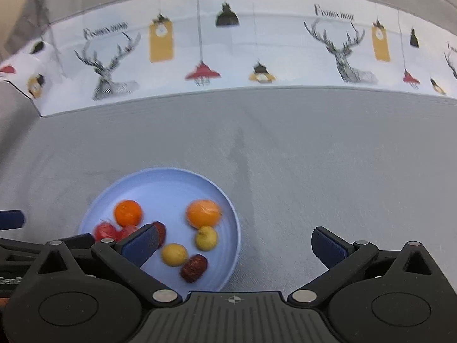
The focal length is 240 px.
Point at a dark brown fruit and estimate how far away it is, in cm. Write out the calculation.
Position in the image: (196, 266)
Opposite edges: (186, 261), (202, 274)
Apparent span = √((202 - 186)² + (274 - 261)²) = 21 px
Physical span ≈ 2.1 cm
Distance = focal length · physical span / apparent span = 240 · 2.1 / 21 = 24.0 cm
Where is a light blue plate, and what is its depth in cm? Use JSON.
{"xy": [164, 191], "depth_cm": 30.5}
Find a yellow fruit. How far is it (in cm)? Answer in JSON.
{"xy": [206, 237], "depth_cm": 24.5}
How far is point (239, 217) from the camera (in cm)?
28.8
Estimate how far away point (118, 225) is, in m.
0.274
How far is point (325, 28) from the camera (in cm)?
51.4
